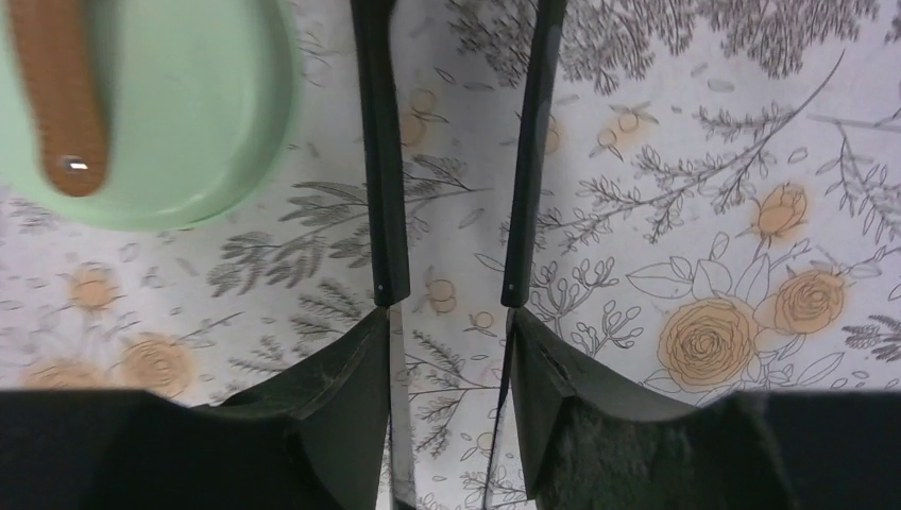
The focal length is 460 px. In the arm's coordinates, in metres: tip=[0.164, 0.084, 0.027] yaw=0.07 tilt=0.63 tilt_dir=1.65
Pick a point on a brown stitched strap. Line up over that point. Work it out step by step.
Brown stitched strap: at (48, 23)
Going straight down, the gripper lands at: (453, 291)
Gap right in the picture ≈ -0.100 m
Gap up in the picture ≈ 0.084 m
Picture right, in the arm's axes = (cos(yaw), sin(yaw)) = (cos(0.07), sin(0.07)) = (0.998, 0.070)
Picture up, in the arm's axes = (-sin(yaw), cos(yaw)) = (-0.070, 0.998)
Move = gap right * picture right + gap up * picture up = -0.100 * (0.998, 0.070) + 0.084 * (-0.070, 0.998) = (-0.106, 0.077) m
Goal = tip + move = (0.164, 0.084) + (-0.106, 0.077) = (0.058, 0.161) m
Length of the move = sqrt((-0.106)^2 + 0.077^2) = 0.131 m
Lined up before moving (within 0.02 m)? 0.131 >= 0.02, so no
